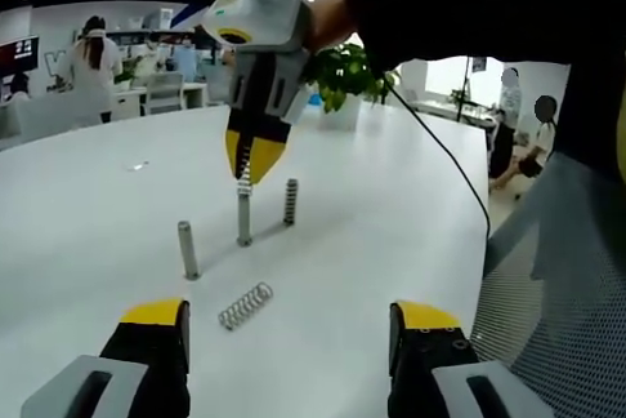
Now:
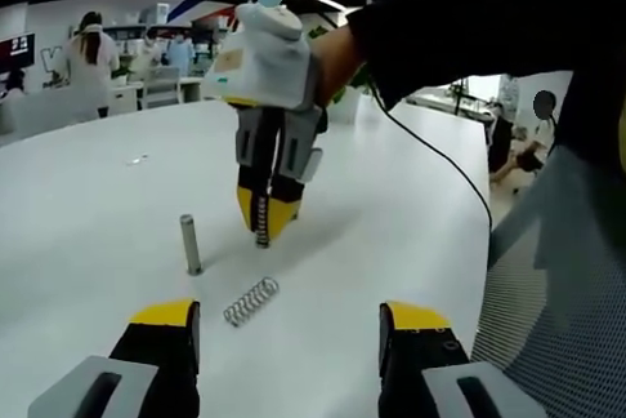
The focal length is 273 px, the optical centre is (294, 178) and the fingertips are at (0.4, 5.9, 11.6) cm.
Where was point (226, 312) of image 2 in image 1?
[220, 316]
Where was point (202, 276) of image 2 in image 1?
[199, 281]
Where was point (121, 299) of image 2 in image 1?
[117, 304]
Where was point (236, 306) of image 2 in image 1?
[230, 310]
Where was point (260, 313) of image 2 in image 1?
[255, 318]
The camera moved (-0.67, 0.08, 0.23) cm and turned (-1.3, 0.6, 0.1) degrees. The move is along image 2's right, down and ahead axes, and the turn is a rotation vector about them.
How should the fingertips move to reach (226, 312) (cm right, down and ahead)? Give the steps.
Same point in image 1: (220, 316)
Lens distortion: too large to triangulate
Depth ≈ 18.6 cm
Right of the camera ≈ -5.2 cm
Down from the camera ≈ 10.2 cm
Offset = (right, down, depth) − fingertips = (-5.2, 10.2, 18.6) − (0.4, 5.9, 11.6) = (-5.6, 4.3, 7.0) cm
Between the fingers? no
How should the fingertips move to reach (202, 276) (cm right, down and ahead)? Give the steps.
Same point in image 1: (199, 281)
Lens distortion: too large to triangulate
Depth ≈ 23.0 cm
Right of the camera ≈ -8.5 cm
Down from the camera ≈ 9.0 cm
Offset = (right, down, depth) − fingertips = (-8.5, 9.0, 23.0) − (0.4, 5.9, 11.6) = (-8.9, 3.1, 11.4) cm
Between the fingers? no
